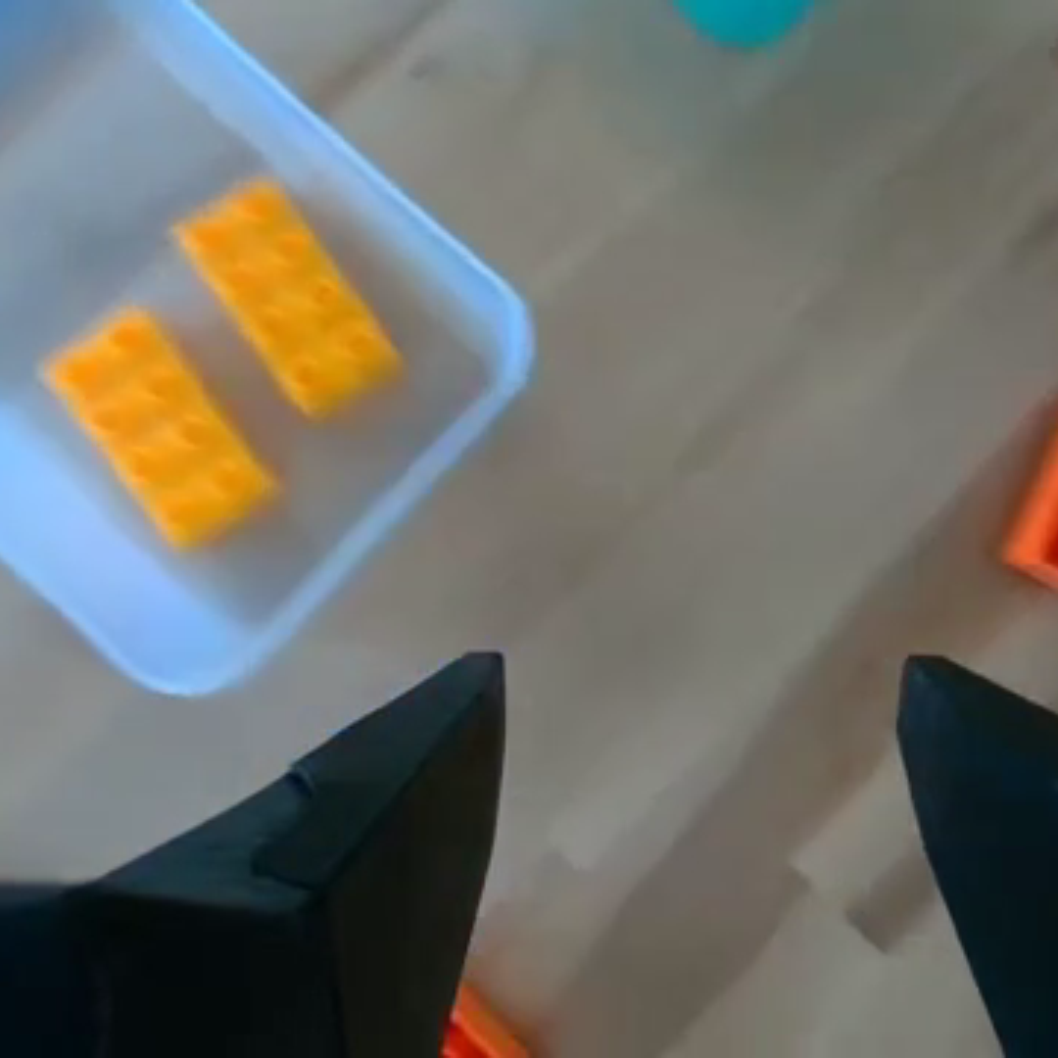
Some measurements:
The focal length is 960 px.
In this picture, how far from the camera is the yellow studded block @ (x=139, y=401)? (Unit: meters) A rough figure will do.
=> 0.26m.
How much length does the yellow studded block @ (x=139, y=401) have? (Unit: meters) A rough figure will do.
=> 0.07m.
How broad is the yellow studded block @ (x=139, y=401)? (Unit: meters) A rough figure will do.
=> 0.03m.
